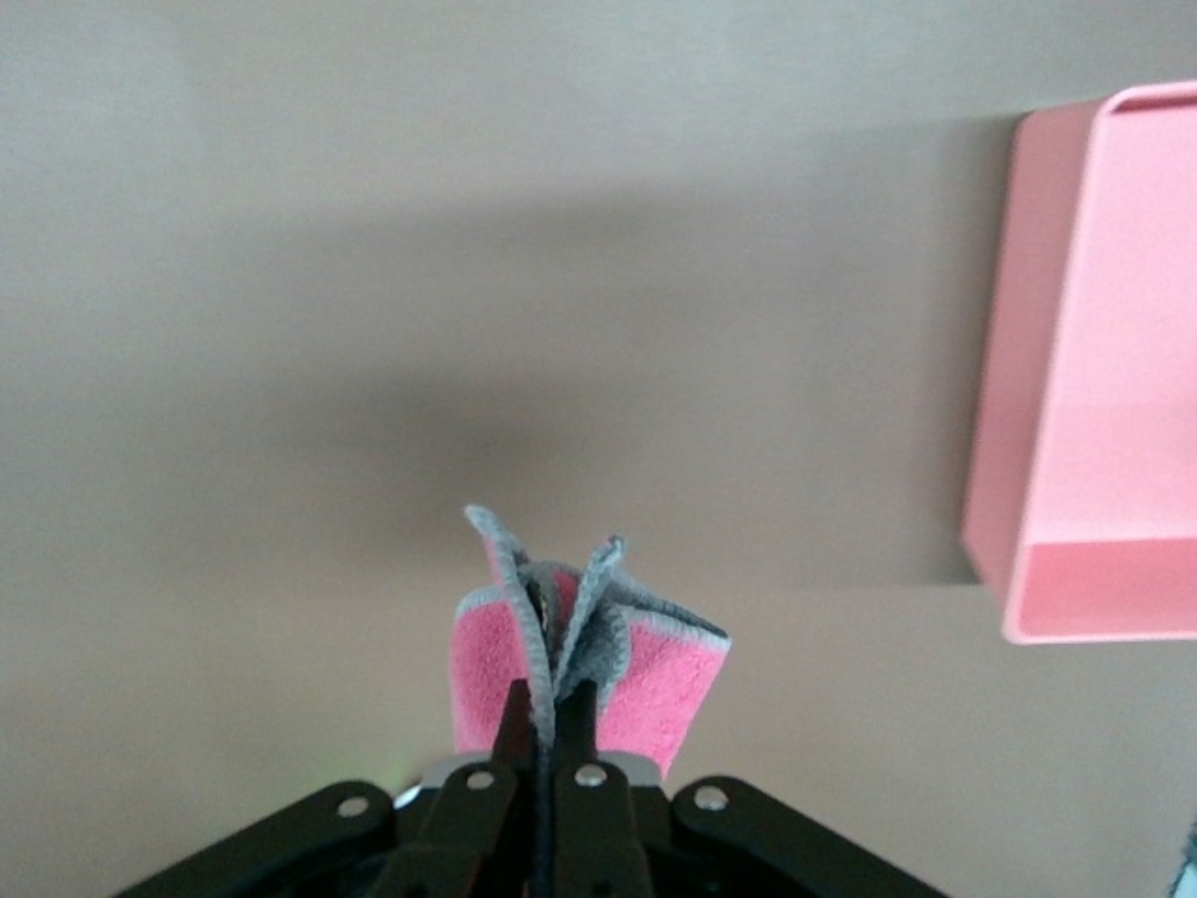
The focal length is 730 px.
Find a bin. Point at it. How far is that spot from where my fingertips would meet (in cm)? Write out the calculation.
Where the fingertips would meet: pixel (555, 715), depth: about 16.4 cm
Bin: pixel (1104, 451), depth: about 50.4 cm
Ahead = object depth - fingertip depth = 50.4 - 16.4 = 34.0 cm
Right of the fingertips: about 36.4 cm
Down from the fingertips: about -6.0 cm
Total distance = sqrt(ahead^2 + right^2 + down^2) = sqrt(34.0^2 + 36.4^2 + (-6.0)^2) = 50.2 cm
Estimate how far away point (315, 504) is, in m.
0.569
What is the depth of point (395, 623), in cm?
61.4
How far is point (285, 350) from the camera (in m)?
0.517
